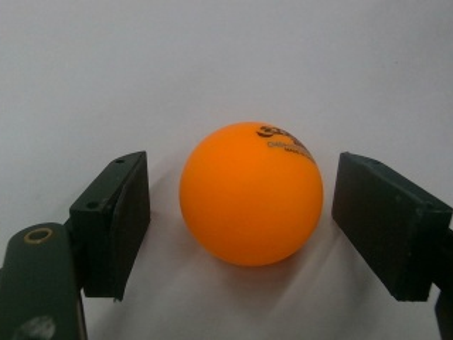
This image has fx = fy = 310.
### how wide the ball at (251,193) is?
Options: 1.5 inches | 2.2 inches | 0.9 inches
1.5 inches

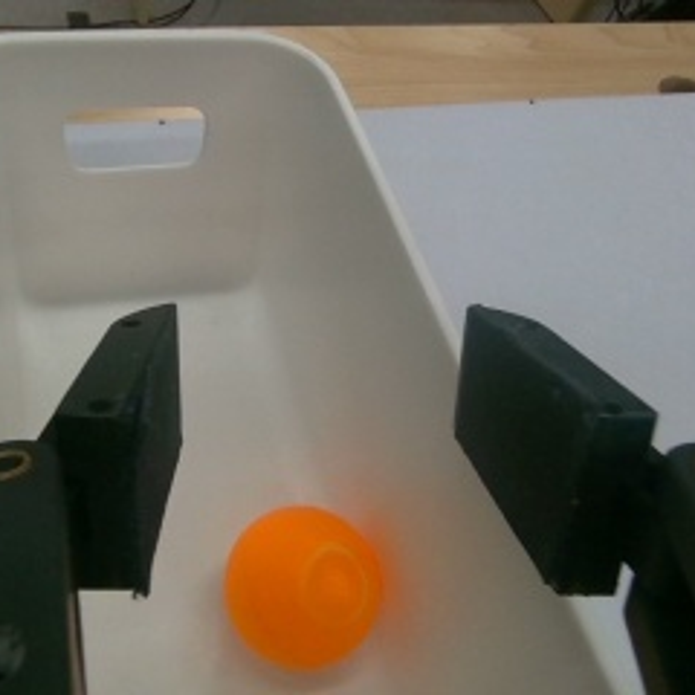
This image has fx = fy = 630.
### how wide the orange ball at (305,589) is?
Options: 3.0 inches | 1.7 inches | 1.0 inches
1.7 inches

